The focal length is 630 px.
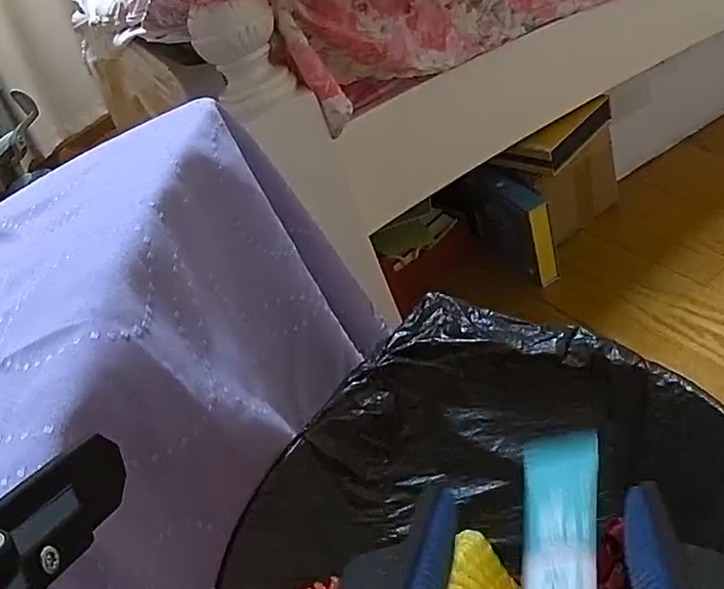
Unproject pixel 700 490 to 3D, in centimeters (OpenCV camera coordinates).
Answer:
(15.0, 8.9, 24.6)

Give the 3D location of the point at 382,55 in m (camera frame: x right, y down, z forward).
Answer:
(0.012, -0.290, 0.739)

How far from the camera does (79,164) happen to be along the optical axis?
0.43 m

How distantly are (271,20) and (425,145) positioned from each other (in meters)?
0.30

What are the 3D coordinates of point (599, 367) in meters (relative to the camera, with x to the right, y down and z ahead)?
(0.119, 0.036, 0.301)

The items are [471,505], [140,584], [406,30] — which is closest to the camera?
[140,584]

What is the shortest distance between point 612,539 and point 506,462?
7.1cm

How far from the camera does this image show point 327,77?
26.59 inches

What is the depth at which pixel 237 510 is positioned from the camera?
0.31 m

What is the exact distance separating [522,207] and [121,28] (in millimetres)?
807

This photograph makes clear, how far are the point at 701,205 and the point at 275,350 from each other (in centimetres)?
96.9

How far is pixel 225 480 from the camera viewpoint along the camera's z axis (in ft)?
0.97

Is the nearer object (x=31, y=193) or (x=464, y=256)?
(x=31, y=193)

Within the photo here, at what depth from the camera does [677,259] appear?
0.97 m

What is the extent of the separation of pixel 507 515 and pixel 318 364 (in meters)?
0.17

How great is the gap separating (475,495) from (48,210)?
322 millimetres

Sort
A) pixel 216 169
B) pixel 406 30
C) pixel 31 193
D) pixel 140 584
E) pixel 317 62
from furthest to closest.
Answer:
pixel 406 30
pixel 317 62
pixel 31 193
pixel 216 169
pixel 140 584

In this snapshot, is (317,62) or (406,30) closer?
(317,62)

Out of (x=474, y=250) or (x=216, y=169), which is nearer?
(x=216, y=169)

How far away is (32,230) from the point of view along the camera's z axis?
0.37 m

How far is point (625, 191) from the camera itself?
1.15 m

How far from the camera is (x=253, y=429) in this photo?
31.8 centimetres

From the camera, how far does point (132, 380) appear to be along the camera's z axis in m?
0.24
